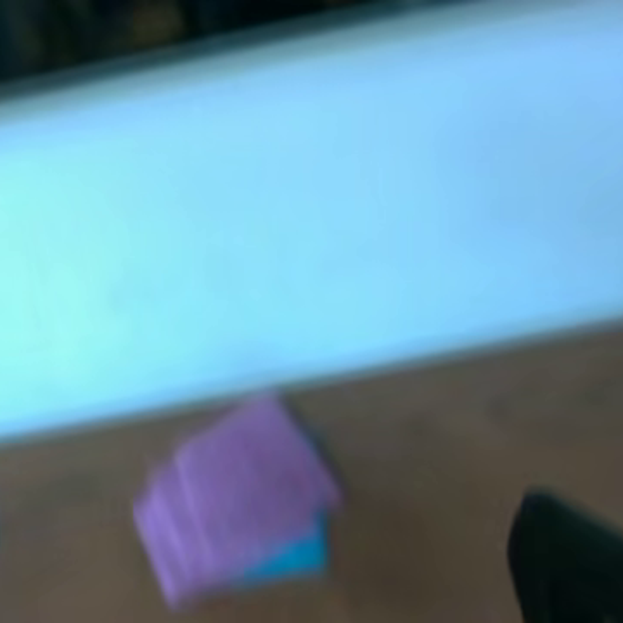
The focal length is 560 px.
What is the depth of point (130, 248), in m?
0.621
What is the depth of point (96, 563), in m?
0.579
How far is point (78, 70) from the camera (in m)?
0.586
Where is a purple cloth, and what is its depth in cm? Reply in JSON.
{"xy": [234, 500], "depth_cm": 50.6}
